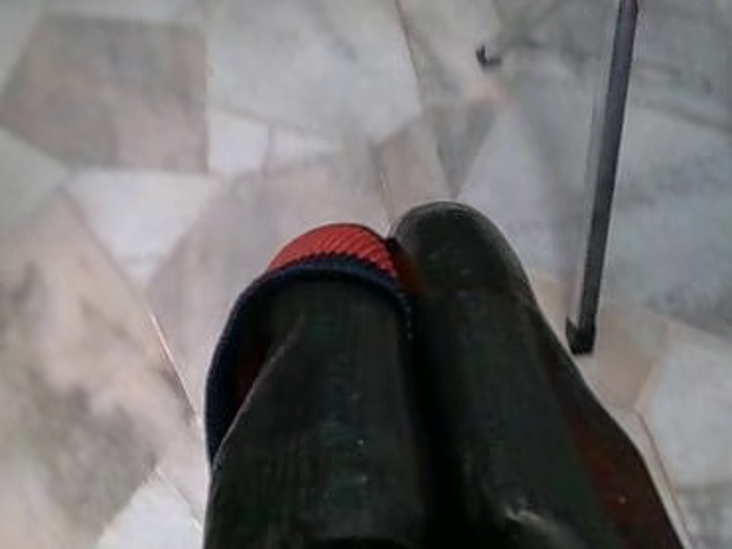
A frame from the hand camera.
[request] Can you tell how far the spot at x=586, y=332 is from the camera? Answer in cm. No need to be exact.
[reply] 81 centimeters
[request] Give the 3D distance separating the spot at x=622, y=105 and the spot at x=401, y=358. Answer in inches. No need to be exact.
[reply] 28 inches
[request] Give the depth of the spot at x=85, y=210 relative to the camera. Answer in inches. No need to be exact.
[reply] 34 inches
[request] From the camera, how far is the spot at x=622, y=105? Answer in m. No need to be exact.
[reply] 0.72 meters
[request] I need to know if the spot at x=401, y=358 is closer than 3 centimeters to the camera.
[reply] No
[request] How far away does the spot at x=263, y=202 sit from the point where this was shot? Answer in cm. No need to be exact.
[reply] 89 centimeters
